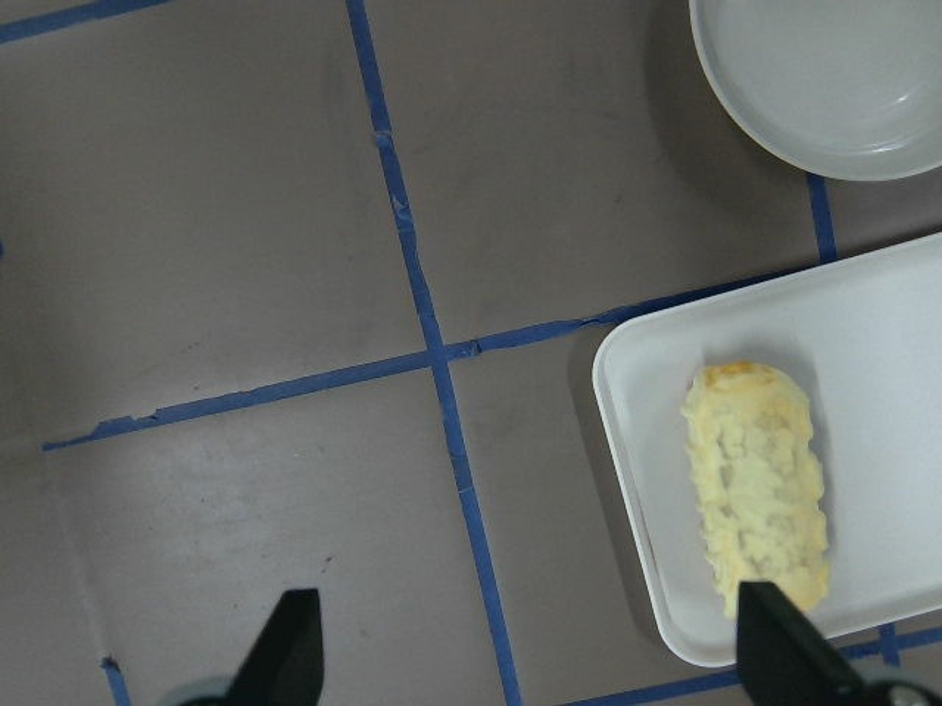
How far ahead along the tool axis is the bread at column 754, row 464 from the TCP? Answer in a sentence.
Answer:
The forward distance from the fingertips along the approach axis to the bread at column 754, row 464 is 21.0 cm.
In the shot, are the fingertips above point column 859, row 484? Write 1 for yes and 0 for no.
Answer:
0.
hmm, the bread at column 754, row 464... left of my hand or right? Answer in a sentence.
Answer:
To center on the bread at column 754, row 464, the arm must translate right.
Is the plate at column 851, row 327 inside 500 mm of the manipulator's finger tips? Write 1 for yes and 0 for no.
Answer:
1
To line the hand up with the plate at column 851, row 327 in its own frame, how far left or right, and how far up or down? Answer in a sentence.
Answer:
The in-plane displacement from the gripper axis to the plate at column 851, row 327 amounts to 21.0 cm right and 4.6 cm up.
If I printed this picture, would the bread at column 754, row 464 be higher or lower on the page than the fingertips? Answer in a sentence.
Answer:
The bread at column 754, row 464 is higher in the picture.
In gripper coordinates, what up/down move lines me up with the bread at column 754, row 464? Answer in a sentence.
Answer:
In gripper coordinates, the vertical correction needed to align with the bread at column 754, row 464 is 2.6 cm down.
